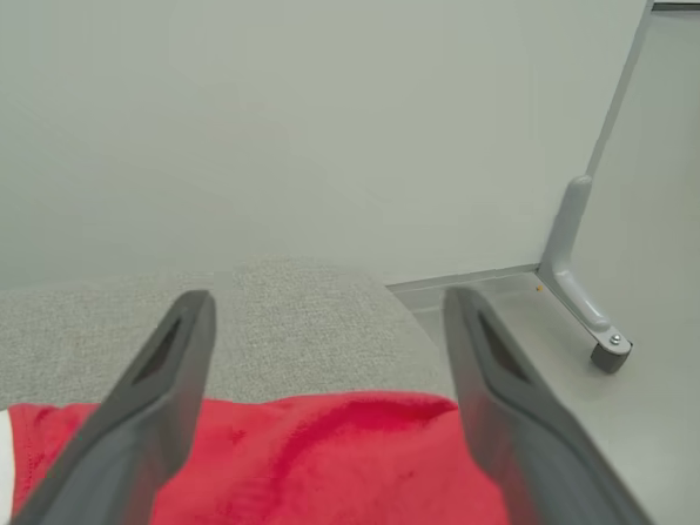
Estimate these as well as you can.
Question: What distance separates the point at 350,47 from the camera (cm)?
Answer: 63.1 cm.

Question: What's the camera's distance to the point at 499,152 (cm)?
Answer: 81.1 cm.

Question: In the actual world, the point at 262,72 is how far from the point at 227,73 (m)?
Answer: 0.038 m.

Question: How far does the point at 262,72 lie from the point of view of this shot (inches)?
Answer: 24.0 in.

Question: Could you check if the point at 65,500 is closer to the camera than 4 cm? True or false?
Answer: False.

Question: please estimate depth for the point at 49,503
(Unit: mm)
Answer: 65 mm.

